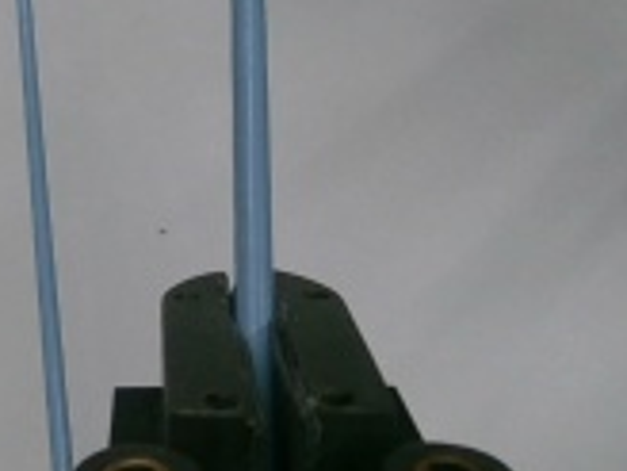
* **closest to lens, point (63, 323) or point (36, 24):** point (63, 323)
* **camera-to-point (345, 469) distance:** 7.2 cm
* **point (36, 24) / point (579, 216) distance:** 20.4 cm
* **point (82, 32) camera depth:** 30.5 cm
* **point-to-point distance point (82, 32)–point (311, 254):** 12.3 cm
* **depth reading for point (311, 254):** 26.9 cm
